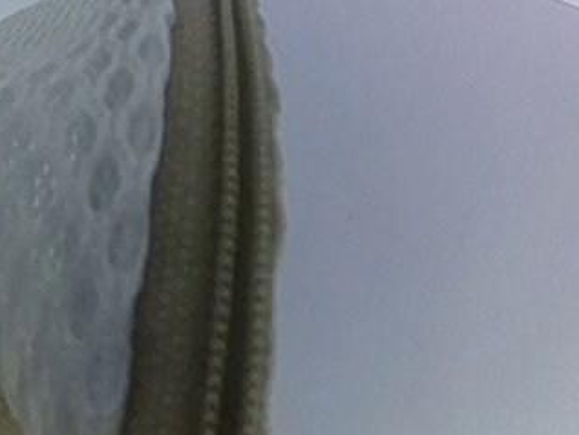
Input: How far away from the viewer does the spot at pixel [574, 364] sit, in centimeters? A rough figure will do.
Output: 90
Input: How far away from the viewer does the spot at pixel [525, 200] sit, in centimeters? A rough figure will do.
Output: 89
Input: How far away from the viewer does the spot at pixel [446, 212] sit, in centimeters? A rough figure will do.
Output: 88
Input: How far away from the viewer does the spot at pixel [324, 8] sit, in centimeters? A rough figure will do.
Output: 87
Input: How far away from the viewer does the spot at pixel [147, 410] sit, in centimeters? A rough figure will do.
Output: 8
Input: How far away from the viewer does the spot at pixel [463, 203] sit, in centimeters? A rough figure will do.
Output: 88
